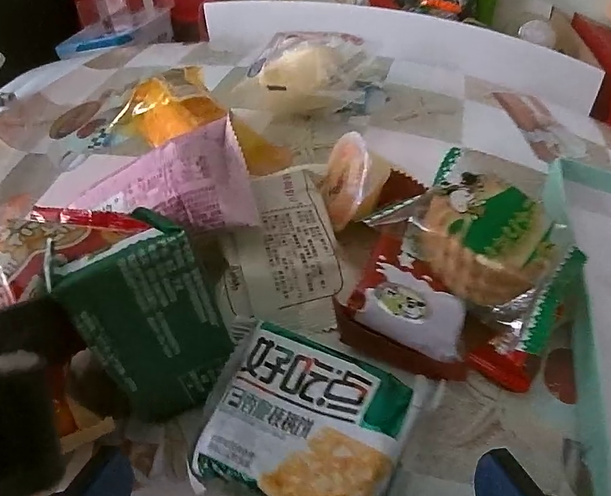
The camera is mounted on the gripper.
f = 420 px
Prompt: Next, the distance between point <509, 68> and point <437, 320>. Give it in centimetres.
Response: That's roughly 32 centimetres.

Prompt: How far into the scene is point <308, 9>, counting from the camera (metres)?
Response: Approximately 0.37 metres.

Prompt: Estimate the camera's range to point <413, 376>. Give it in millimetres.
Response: Maybe 142 millimetres.

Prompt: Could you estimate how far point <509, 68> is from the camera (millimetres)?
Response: The camera is 335 millimetres from point <509, 68>.

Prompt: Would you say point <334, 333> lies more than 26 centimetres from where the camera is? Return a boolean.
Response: False

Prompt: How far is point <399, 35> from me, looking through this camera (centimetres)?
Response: Depth: 36 centimetres.

